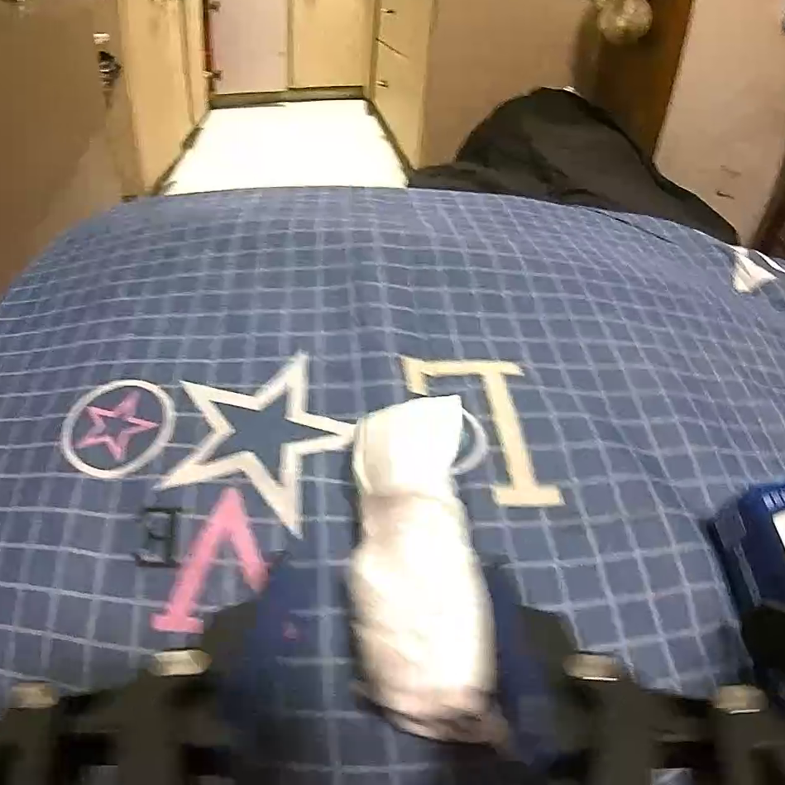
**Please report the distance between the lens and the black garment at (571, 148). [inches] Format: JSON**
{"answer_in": 35.5}

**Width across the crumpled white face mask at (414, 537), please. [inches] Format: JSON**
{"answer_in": 1.1}

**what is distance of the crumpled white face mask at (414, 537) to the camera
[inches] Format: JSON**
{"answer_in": 4.1}

